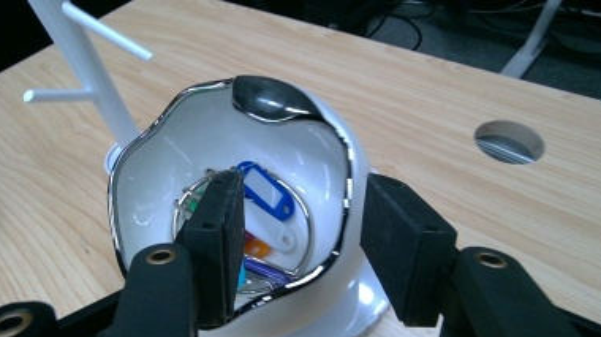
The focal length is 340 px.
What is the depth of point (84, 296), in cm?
23.4
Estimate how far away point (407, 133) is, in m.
0.29
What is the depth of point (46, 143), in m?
0.34
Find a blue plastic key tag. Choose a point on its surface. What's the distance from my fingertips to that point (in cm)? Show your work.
Where the fingertips would meet: pixel (303, 216), depth ≈ 11.2 cm
Blue plastic key tag: pixel (268, 193), depth ≈ 21.7 cm
Ahead = object depth − fingertip depth = 21.7 − 11.2 = 10.5 cm
Right of the fingertips ≈ -1.4 cm
Down from the fingertips ≈ -0.6 cm
Distance = √(ahead² + right² + down²) = √(10.5² + (-1.4)² + (-0.6)²) = 10.6 cm
